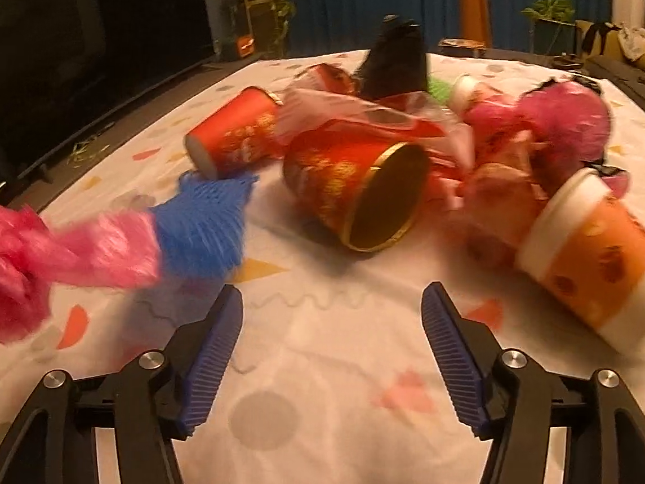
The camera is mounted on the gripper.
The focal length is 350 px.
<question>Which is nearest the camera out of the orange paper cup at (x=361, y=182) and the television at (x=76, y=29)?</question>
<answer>The orange paper cup.</answer>
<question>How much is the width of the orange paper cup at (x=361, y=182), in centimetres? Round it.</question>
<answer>6 centimetres.</answer>
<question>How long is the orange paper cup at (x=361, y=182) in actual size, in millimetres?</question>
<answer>96 millimetres.</answer>
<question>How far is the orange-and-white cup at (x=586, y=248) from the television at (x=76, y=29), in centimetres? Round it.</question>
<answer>166 centimetres.</answer>
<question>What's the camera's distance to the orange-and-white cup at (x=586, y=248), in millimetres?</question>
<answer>128 millimetres.</answer>
